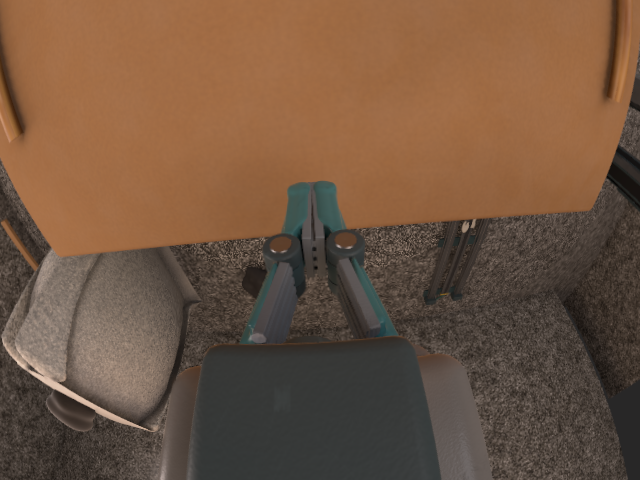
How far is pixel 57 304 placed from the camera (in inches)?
22.73

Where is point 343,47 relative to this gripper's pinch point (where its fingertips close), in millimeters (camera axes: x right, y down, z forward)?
(20, -129, 30)

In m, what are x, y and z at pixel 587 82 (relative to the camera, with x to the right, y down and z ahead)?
(0.285, -0.168, 0.155)

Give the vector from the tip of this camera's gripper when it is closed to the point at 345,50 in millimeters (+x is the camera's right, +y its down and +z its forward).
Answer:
(22, -127, 31)

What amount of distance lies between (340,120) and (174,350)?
53.66 inches

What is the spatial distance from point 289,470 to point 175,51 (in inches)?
9.50

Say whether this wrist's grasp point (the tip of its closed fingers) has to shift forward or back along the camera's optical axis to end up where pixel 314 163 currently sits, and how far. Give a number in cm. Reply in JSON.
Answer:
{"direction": "forward", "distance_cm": 9.5}

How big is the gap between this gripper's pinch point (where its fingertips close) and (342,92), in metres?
0.117

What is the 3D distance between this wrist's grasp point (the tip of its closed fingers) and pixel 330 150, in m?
0.109

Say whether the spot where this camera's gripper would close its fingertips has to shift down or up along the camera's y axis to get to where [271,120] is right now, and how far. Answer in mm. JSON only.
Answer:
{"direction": "up", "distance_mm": 84}

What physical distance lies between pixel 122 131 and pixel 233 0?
0.492ft

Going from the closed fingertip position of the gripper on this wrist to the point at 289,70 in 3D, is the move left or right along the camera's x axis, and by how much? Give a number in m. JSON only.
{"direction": "left", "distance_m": 0.020}

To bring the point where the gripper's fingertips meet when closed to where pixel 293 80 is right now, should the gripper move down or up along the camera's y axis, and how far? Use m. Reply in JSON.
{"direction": "up", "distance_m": 0.108}

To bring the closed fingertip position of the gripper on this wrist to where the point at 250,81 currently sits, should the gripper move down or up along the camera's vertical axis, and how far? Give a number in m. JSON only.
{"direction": "up", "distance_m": 0.109}

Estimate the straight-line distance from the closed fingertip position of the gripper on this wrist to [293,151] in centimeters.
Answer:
10.9

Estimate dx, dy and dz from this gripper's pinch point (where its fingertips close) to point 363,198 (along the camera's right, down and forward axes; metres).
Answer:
(0.045, -0.028, 0.121)

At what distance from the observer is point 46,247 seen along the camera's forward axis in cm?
128.2

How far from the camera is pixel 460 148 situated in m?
0.221

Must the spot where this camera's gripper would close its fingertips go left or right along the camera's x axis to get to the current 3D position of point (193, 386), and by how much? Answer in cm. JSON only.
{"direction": "left", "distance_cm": 2.5}

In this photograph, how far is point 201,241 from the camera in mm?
286
